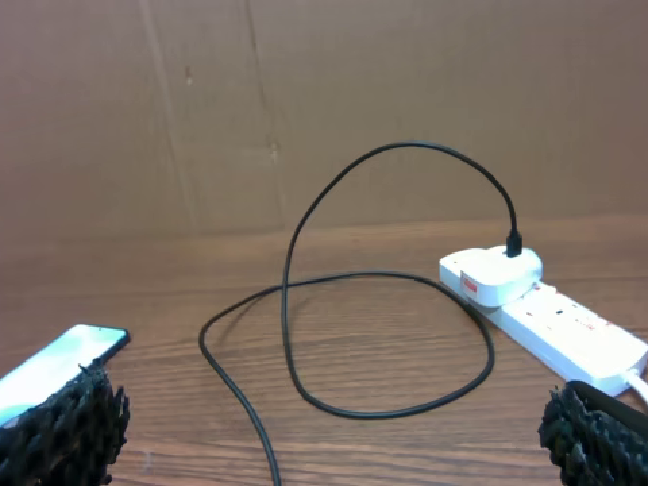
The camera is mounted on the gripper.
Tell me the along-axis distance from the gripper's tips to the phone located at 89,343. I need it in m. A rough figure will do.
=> Roughly 0.27 m
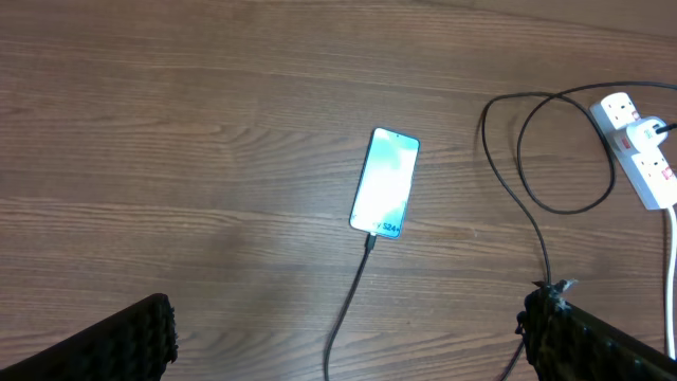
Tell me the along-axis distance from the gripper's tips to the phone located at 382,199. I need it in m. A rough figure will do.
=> Roughly 0.38 m
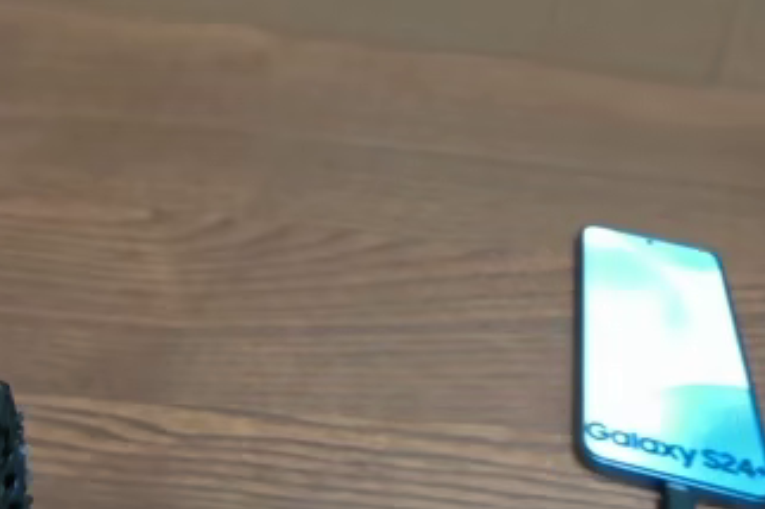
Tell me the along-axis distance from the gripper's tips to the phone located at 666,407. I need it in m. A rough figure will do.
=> Roughly 0.17 m
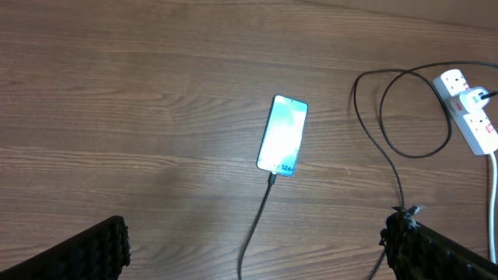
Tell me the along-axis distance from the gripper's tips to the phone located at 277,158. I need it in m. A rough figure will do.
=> Roughly 0.37 m
